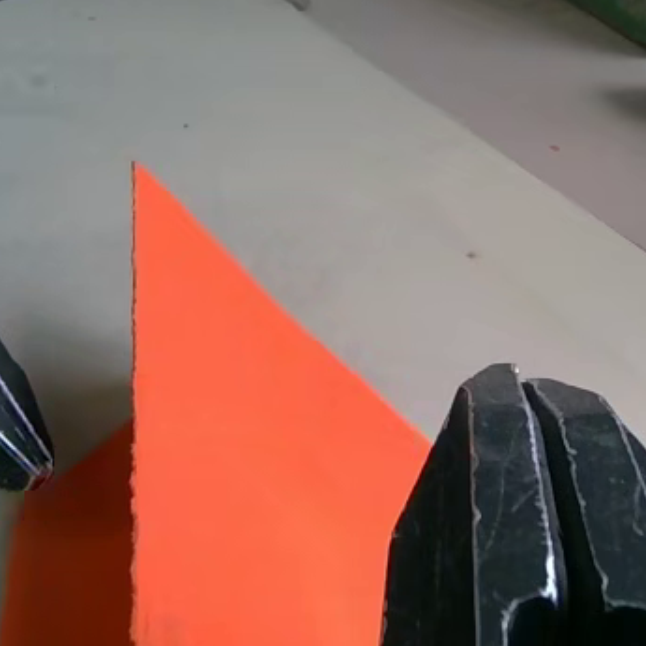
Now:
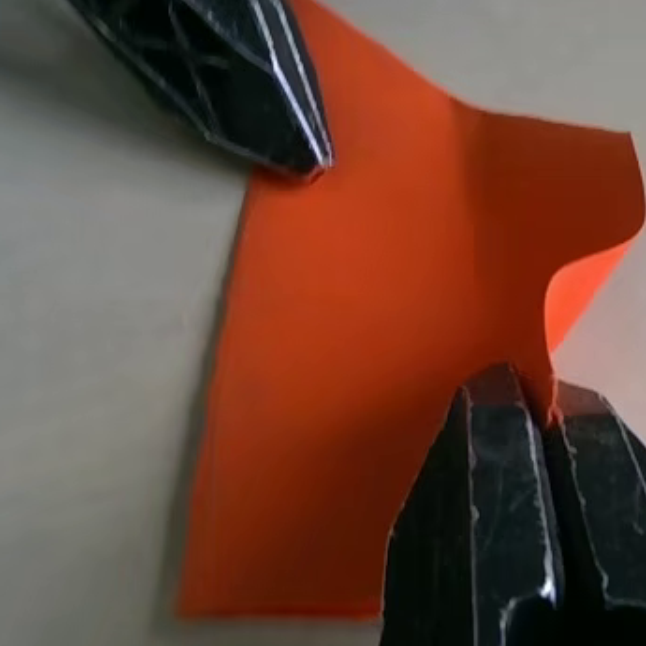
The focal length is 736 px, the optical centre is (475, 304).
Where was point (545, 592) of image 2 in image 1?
on the gripper
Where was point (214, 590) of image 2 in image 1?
out of view
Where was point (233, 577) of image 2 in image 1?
out of view
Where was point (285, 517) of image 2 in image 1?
out of view
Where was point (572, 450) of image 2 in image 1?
on the gripper
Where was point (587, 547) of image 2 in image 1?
on the gripper
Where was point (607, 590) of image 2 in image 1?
on the gripper
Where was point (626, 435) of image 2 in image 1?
on the gripper
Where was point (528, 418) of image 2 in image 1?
on the gripper
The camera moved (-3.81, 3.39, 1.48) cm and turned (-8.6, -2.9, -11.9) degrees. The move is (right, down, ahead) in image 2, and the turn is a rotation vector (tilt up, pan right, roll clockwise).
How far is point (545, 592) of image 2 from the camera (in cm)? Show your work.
Same point in image 1: it moves with the camera, so can't triangulate
Depth ≈ 5.8 cm
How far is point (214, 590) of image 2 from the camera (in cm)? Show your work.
Same point in image 1: out of view, so can't triangulate
Depth ≈ 8.7 cm
